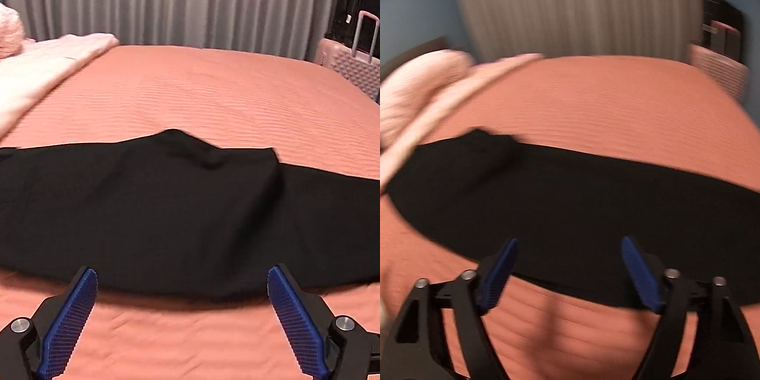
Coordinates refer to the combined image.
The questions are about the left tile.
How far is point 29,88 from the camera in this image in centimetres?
53.3

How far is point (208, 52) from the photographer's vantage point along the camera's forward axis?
1.099 m

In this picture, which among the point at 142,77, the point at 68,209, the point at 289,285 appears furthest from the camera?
the point at 142,77

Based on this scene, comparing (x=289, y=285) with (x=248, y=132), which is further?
(x=248, y=132)

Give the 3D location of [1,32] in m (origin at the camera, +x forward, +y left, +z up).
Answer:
(0.641, 0.646, 0.553)

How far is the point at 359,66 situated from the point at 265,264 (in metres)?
1.552

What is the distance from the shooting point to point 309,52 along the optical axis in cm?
148.0

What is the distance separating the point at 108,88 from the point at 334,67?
1282mm

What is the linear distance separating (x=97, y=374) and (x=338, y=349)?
18.4 cm

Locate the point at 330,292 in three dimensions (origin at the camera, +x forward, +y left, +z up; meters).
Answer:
(0.239, -0.146, -0.105)

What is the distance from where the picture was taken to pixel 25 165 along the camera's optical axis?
332 millimetres

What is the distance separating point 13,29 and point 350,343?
3.802 feet

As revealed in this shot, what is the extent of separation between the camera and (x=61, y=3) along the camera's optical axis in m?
1.304

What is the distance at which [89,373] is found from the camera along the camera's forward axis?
16.5 cm

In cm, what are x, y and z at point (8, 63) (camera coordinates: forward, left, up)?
(68.8, 61.1, 43.7)

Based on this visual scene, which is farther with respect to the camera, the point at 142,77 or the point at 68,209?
the point at 142,77

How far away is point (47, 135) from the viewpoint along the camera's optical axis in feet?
1.443

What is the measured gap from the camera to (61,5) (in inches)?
51.69

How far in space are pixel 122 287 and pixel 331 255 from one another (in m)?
0.214

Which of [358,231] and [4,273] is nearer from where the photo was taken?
[4,273]

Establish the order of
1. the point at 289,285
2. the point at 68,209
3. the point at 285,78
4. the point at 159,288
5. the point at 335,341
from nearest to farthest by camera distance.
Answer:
the point at 335,341, the point at 289,285, the point at 159,288, the point at 68,209, the point at 285,78

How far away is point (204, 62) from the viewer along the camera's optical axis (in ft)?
3.035

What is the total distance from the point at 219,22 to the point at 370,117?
116.9 cm
